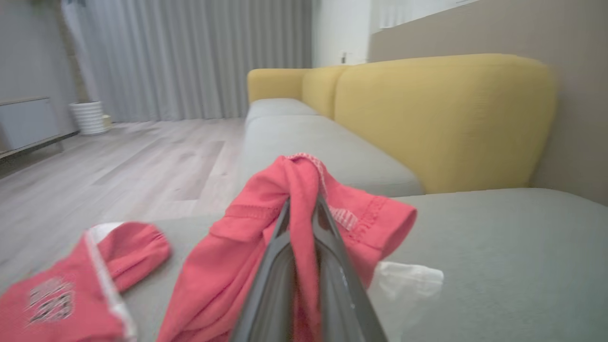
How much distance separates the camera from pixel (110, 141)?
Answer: 2.37 m
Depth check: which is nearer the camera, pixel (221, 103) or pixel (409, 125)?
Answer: pixel (409, 125)
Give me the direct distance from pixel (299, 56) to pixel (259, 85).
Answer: 1.19 m
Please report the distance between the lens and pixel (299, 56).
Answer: 3.50 m
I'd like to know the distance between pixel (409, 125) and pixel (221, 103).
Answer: 3.33 m
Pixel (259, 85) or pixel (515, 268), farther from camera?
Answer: pixel (259, 85)
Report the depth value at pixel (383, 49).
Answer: 1.54 m
